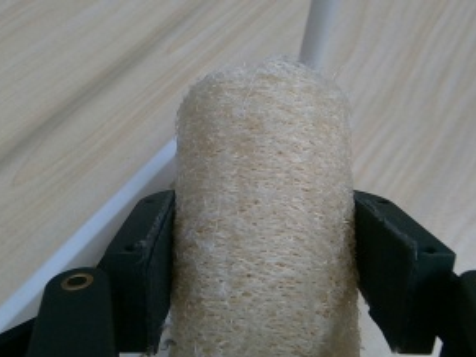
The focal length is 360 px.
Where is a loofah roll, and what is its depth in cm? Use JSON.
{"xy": [265, 315], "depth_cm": 7.1}
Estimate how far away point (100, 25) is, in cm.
19.9
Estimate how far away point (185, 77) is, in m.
0.183
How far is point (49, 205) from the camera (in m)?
0.149
